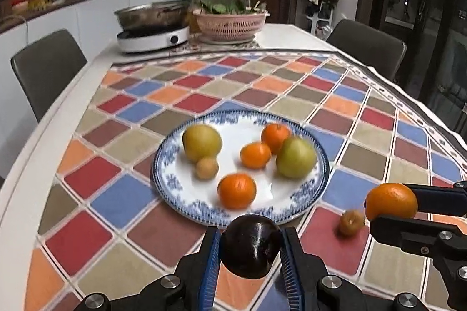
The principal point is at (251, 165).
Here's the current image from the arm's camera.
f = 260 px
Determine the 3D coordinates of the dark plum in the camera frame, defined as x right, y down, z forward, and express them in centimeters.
(0.1, 3.2, 10.6)

